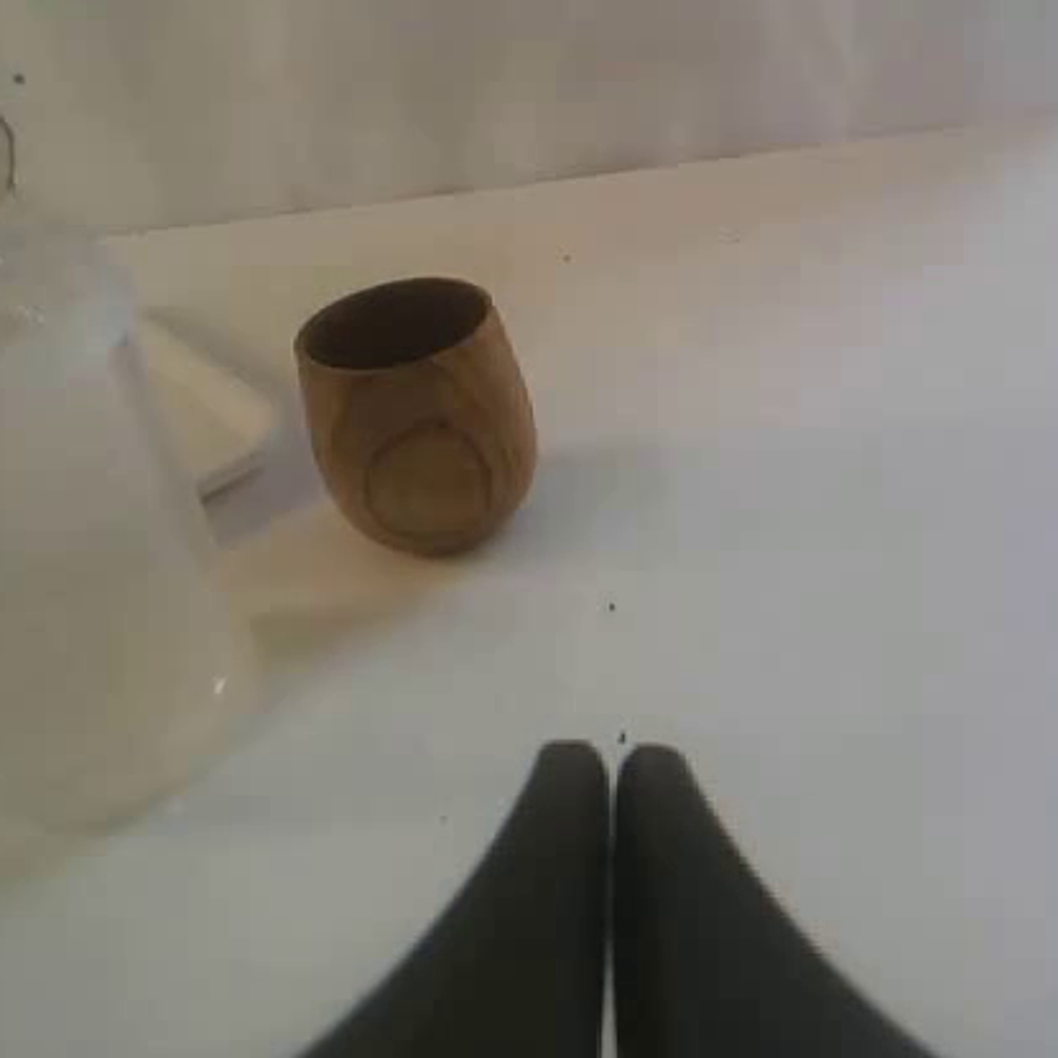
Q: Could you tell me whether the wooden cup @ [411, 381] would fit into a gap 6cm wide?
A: No
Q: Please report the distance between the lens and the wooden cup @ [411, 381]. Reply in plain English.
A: Somewhere near 41.6cm.
